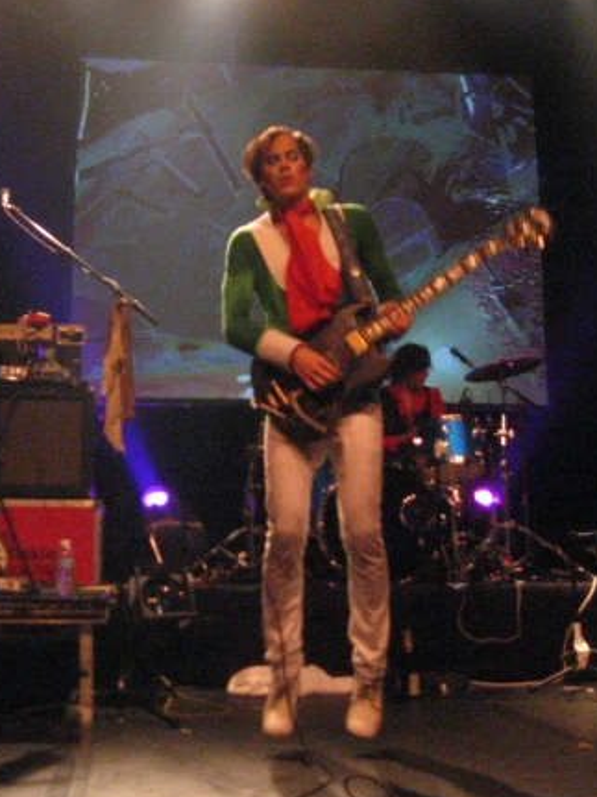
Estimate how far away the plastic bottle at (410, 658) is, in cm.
566.0
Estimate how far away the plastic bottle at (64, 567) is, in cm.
497.7
